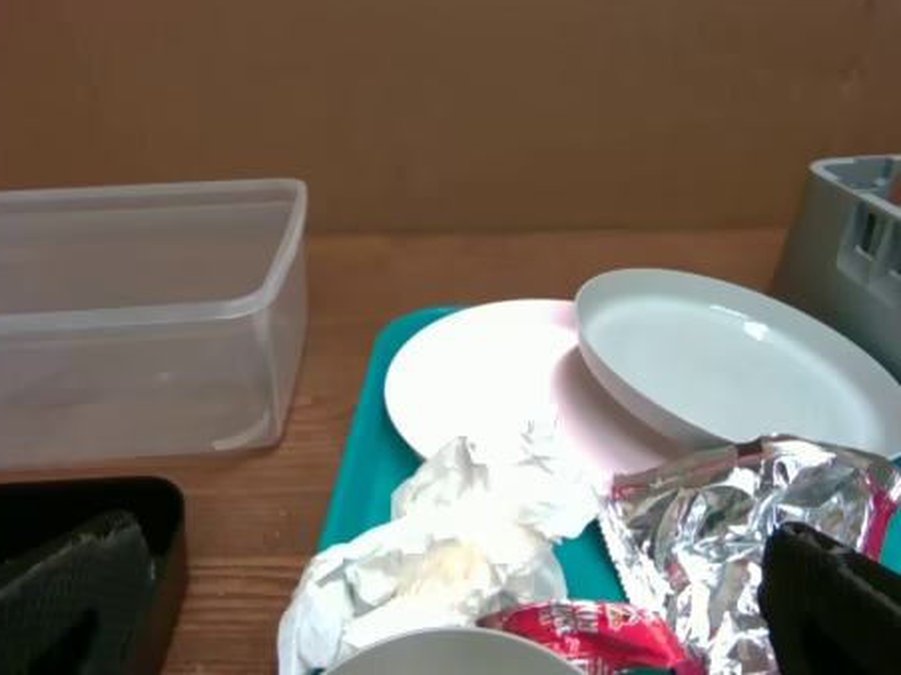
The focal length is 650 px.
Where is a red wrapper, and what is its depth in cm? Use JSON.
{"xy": [610, 636], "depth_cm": 23.7}
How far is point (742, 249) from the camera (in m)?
0.577
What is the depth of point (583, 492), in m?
0.245
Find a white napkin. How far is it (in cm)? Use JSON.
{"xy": [457, 562], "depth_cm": 23.9}
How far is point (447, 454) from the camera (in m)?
0.258
